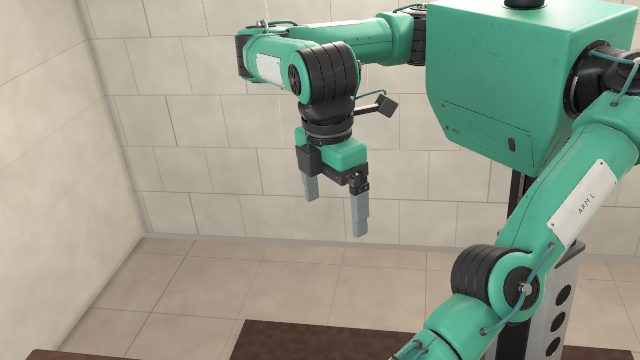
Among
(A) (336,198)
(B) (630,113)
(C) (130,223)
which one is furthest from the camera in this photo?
(C) (130,223)

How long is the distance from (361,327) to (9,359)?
1514 millimetres

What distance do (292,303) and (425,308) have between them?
0.649 m

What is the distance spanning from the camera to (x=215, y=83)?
269.3 centimetres

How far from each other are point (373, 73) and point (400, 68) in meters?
0.127

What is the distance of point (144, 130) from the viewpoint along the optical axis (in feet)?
9.572

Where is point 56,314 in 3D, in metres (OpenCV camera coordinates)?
(-1.239, 0.633, 2.523)

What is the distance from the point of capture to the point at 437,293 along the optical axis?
2647 mm

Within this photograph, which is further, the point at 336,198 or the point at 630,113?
the point at 336,198

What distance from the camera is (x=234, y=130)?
9.232ft

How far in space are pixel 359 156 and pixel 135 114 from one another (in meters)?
2.434

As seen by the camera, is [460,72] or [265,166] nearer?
[460,72]

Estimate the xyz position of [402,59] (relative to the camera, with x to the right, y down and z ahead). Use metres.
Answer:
(0.180, -0.263, 1.170)

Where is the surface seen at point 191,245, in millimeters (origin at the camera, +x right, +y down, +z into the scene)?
(-755, 385, 3150)

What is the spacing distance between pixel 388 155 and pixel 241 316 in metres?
1.082

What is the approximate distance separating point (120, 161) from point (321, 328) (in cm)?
147.4

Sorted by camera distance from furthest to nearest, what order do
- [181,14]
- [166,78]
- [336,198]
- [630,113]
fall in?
[336,198]
[166,78]
[181,14]
[630,113]

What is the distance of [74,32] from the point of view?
2597 mm

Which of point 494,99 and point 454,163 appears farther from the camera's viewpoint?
point 454,163

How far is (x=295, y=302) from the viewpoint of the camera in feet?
8.765

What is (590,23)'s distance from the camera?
86.6 cm

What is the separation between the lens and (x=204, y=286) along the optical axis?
9.282ft

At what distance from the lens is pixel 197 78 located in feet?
8.847
